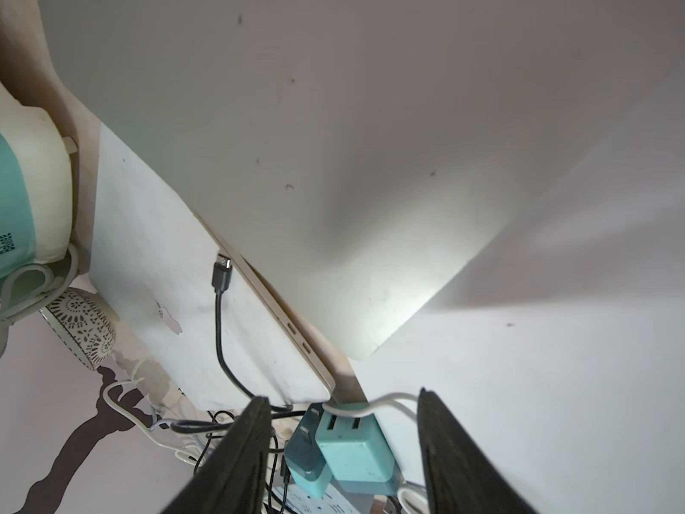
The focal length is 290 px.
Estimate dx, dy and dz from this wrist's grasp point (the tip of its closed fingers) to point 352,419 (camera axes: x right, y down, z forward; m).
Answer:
(0.005, 0.044, 0.083)

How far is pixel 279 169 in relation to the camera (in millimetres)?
113

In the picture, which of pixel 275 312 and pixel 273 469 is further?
pixel 273 469

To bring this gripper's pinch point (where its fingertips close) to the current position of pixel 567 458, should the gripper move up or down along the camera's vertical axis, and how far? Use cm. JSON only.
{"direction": "down", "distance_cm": 2.7}

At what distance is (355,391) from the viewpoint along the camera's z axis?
186mm

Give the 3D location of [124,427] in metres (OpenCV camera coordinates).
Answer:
(-0.499, 0.364, 0.669)

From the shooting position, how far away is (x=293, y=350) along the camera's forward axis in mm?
186

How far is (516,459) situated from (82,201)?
39.0 centimetres

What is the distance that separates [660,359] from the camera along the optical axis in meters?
0.084

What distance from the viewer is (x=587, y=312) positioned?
0.291ft

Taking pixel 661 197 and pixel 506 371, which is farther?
pixel 506 371

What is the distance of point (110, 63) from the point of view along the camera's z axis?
137 mm

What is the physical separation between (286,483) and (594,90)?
343 millimetres

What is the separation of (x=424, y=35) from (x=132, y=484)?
3.059 ft

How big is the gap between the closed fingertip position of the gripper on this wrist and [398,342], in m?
0.049

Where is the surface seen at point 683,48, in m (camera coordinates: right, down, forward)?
(0.066, -0.037, 0.054)

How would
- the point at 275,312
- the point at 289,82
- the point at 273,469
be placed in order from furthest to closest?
1. the point at 273,469
2. the point at 275,312
3. the point at 289,82

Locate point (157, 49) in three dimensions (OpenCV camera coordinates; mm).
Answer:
(-77, -81, 118)

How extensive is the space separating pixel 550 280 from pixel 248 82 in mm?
119

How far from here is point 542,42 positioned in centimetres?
6.2

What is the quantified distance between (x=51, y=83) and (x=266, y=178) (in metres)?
0.213

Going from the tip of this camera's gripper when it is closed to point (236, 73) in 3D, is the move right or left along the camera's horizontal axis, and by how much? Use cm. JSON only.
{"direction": "left", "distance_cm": 4.0}

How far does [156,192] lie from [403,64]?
0.169m

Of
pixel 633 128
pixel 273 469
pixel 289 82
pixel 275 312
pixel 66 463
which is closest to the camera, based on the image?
pixel 633 128

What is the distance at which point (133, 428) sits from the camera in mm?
681

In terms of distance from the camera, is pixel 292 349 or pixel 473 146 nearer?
pixel 473 146

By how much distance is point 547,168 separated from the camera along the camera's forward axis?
0.238ft
